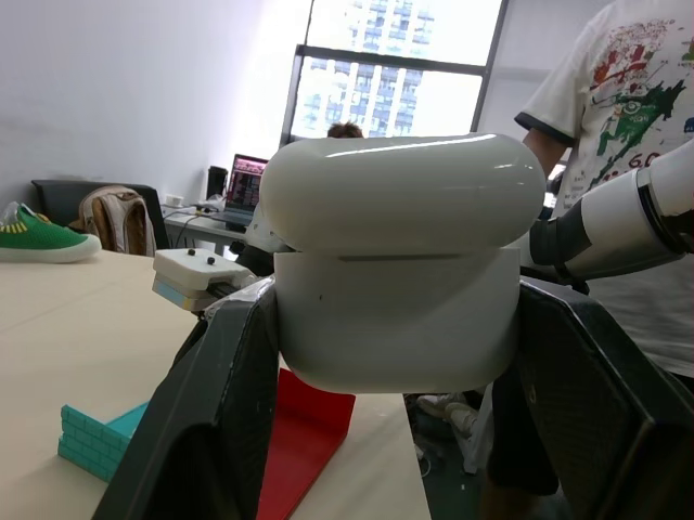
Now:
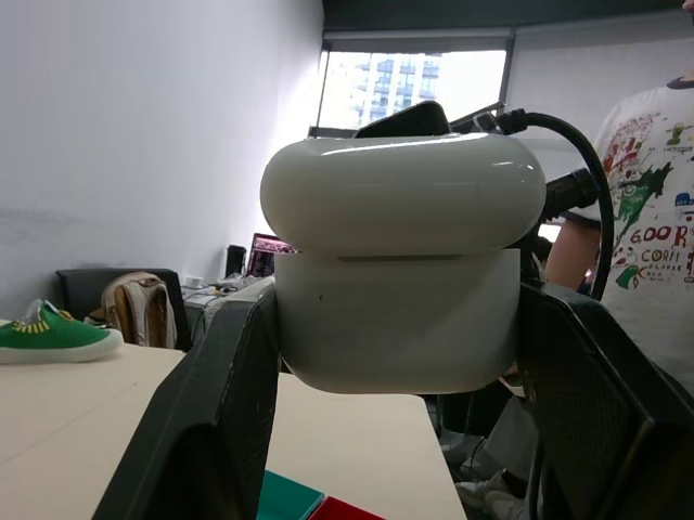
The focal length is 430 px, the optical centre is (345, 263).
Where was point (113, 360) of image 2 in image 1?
[91, 263]
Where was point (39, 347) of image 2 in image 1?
[18, 246]
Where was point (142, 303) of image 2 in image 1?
[121, 216]
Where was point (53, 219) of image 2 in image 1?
[25, 126]
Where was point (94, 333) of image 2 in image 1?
[72, 237]
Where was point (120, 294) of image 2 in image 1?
[98, 205]
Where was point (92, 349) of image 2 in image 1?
[70, 252]
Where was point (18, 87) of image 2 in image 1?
out of view
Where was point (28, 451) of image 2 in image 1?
[13, 329]
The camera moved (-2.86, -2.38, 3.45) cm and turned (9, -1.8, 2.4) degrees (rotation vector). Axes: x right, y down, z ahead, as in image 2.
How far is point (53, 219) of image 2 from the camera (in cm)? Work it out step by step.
In image 1: (25, 126)
Lens distortion: small
Corrected for the turn = (25, 126) rotated by (-9, 1.8, -2.4) degrees = (52, 212)
Shift in y = 212 − 219 = -7 px, too small to triangulate
Depth ≈ 97.6 cm
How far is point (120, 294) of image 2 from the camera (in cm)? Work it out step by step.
In image 1: (98, 205)
Lens distortion: small
Corrected for the turn = (98, 205) rotated by (-9, 1.8, -2.4) degrees = (117, 283)
Shift in y = 283 − 294 = -11 px
Pixels from centre = 283 − 263 = 20 px
Depth = (focal length × move down − pixels from centre × move ahead) ÷ shift = (430 × (-2.38) − 20 × 3.45) ÷ (-11) = (-1023.4 − 69) ÷ (-11) = -1092.4 ÷ (-11) = 99.3 cm
